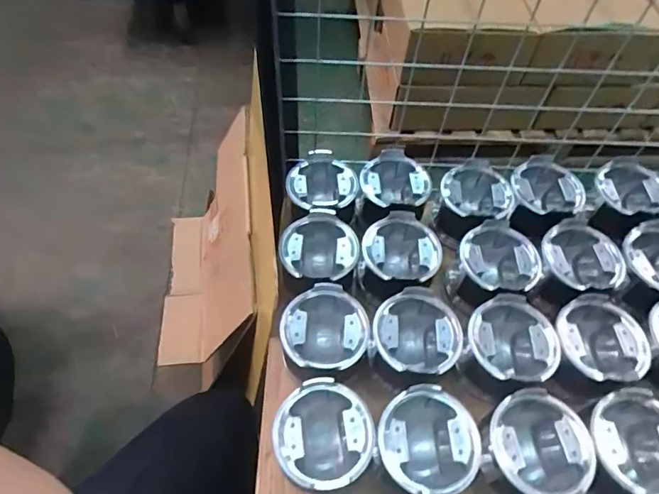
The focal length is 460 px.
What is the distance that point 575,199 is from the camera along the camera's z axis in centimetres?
63.9

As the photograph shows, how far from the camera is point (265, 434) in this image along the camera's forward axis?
0.53m

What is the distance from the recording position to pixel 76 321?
1.19 m

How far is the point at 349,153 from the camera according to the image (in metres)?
0.71

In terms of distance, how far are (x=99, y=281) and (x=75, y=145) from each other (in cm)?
53.2

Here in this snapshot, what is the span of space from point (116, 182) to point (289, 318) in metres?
1.20

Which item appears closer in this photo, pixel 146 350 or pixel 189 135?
pixel 146 350

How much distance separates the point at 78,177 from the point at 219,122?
49.7 cm

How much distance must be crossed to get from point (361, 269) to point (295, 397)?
195 mm

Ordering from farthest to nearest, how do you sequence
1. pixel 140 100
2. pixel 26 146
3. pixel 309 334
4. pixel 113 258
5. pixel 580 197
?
pixel 140 100 → pixel 26 146 → pixel 113 258 → pixel 580 197 → pixel 309 334

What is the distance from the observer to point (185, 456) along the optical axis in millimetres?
603

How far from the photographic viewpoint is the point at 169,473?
59.3 cm

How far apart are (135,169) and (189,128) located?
23.5 cm

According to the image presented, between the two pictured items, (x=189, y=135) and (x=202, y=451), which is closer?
(x=202, y=451)

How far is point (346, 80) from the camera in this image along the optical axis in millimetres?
595

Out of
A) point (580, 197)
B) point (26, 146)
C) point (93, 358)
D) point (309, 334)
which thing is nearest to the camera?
point (309, 334)

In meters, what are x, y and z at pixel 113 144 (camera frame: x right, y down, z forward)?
(-0.742, -0.352, 1.552)

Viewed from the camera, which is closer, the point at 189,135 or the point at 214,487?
the point at 214,487

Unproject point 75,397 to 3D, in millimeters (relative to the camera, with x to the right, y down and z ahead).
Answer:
(-602, 358, 1071)

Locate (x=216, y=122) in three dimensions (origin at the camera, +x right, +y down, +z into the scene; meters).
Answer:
(-0.400, -0.442, 1.612)

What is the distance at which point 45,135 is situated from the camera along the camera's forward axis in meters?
1.55

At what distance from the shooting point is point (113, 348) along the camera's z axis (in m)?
1.14

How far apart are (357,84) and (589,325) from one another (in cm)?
41.9
